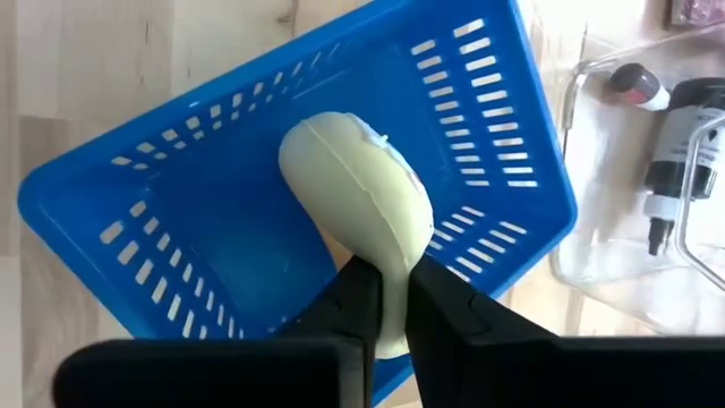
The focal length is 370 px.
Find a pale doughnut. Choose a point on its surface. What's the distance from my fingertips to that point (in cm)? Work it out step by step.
Where the fingertips would meet: pixel (396, 263), depth ~ 10.9 cm
Pale doughnut: pixel (357, 187), depth ~ 8.9 cm
Forward = object depth - fingertip depth = 8.9 - 10.9 = -2.0 cm
Right of the fingertips ~ -1.1 cm
Down from the fingertips ~ -2.2 cm
Distance = sqrt(forward**2 + right**2 + down**2) = sqrt((-2.0)**2 + (-1.1)**2 + (-2.2)**2) = 3.2 cm
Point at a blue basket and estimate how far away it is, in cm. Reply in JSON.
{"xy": [148, 204], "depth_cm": 13.4}
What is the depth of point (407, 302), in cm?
9.2
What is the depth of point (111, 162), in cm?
9.2
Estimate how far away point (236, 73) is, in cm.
9.2
